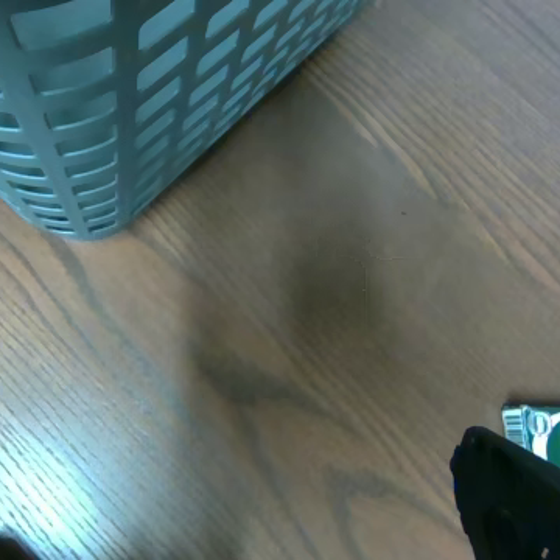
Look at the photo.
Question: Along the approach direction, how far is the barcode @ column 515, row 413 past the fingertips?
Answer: About 7.6in

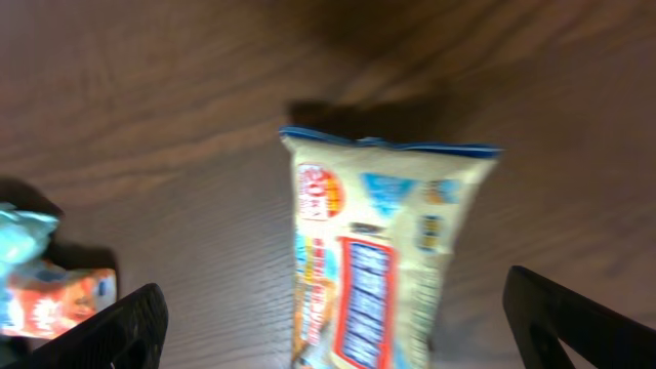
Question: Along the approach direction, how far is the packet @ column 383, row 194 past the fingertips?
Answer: About 3.7in

